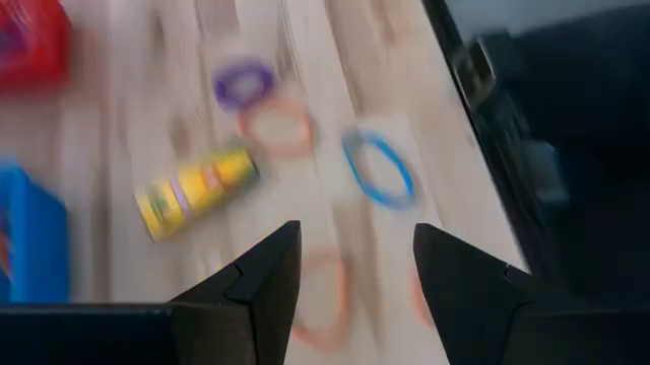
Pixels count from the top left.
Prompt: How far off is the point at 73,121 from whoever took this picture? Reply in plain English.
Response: The distance from the camera to the point at 73,121 is 30.0 centimeters.

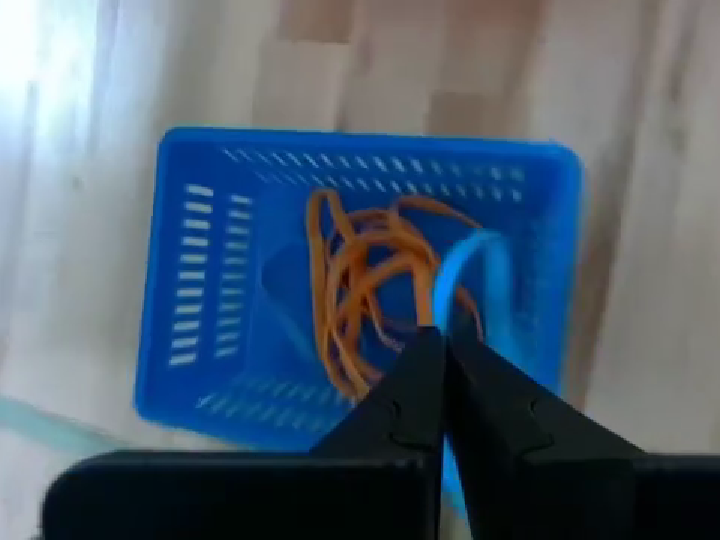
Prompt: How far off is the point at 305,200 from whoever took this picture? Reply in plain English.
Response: The distance from the camera to the point at 305,200 is 22.7 centimeters.

